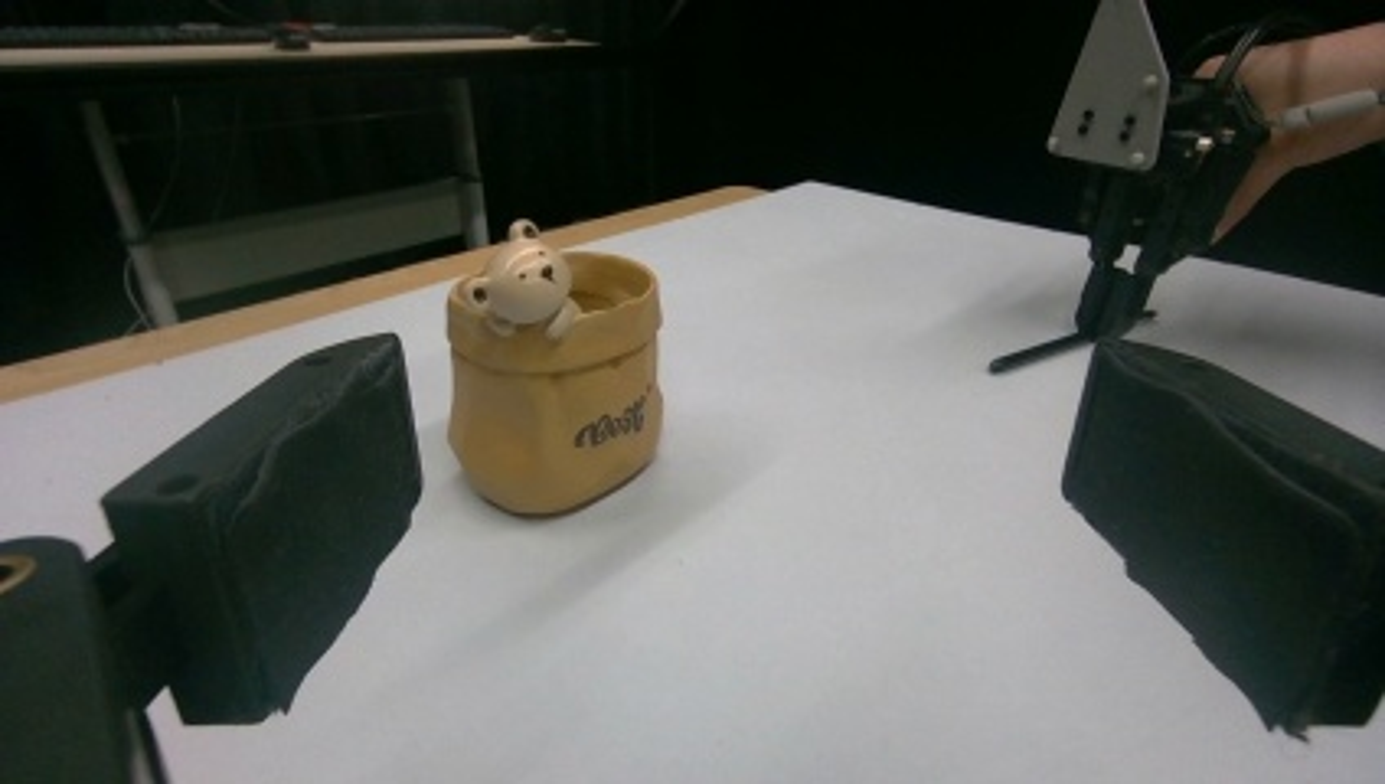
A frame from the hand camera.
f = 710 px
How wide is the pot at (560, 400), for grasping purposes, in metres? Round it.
0.07 metres
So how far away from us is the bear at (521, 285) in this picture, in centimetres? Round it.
22 centimetres
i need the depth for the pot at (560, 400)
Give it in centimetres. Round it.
25 centimetres
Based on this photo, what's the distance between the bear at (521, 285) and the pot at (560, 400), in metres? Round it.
0.05 metres
